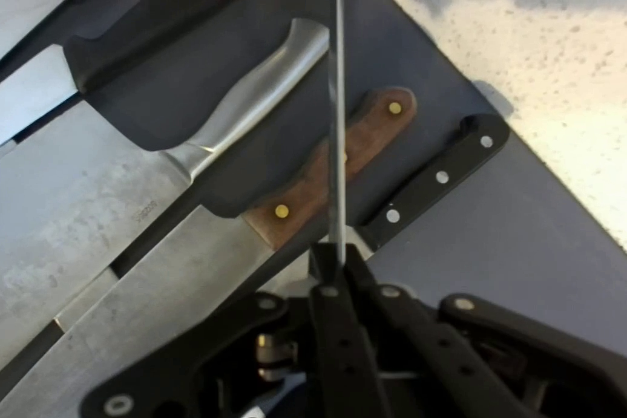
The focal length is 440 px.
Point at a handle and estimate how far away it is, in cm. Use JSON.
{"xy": [261, 88], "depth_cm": 24.3}
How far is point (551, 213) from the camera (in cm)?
26.2
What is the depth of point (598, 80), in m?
0.21
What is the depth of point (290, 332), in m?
0.12
